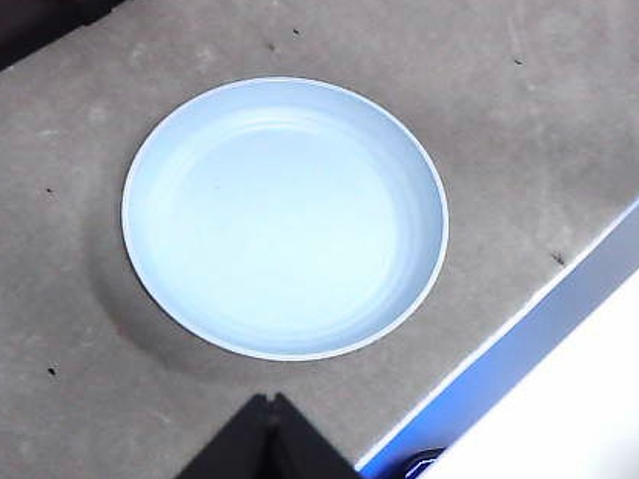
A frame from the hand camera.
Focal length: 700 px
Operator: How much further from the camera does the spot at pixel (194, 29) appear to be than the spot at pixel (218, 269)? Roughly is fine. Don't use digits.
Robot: Ninety-three millimetres.
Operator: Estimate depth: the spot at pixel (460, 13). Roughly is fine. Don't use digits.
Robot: Five hundred fifty millimetres.
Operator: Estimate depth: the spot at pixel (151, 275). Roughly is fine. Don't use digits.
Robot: Four hundred one millimetres.
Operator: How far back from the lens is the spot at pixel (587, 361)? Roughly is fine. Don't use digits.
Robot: Four hundred twenty-three millimetres.
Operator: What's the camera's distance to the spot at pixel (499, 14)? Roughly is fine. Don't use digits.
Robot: Five hundred fifty-four millimetres.
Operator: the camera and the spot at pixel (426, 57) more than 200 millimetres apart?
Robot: Yep.
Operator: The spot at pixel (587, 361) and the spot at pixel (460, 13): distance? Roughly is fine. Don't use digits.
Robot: Two hundred eighty millimetres.
